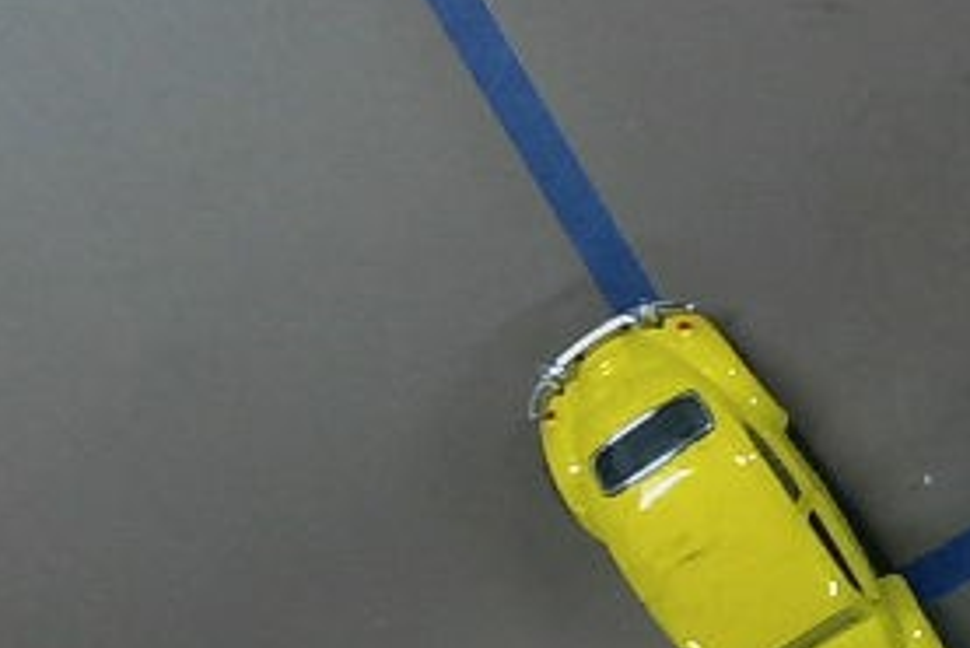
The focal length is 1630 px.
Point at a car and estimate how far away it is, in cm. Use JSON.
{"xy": [674, 457], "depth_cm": 31.4}
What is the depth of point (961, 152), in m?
0.336
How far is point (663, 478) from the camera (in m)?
0.313
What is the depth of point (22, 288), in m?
0.347
